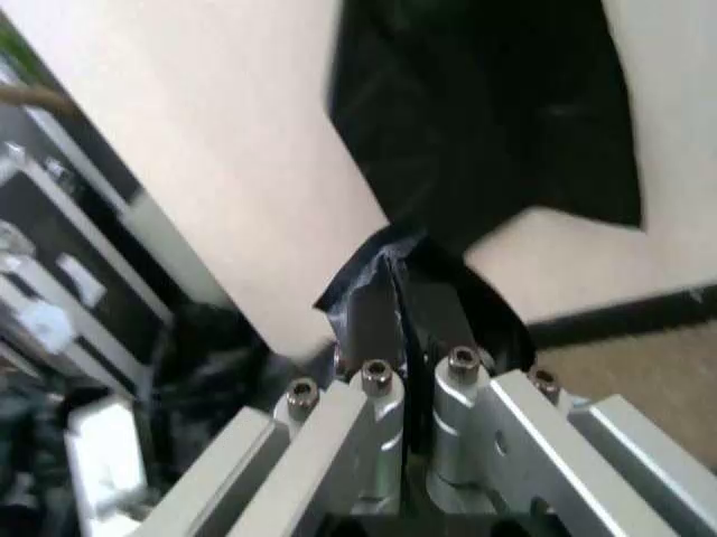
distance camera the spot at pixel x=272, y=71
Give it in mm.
508 mm.
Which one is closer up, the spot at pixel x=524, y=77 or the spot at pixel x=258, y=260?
The spot at pixel x=524, y=77.
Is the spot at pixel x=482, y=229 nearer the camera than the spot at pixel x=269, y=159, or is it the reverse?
The spot at pixel x=482, y=229.
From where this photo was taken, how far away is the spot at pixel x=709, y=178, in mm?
400 mm.
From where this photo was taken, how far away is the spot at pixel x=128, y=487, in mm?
187 mm.
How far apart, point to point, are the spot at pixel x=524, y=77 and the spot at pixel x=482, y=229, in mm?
170 mm.
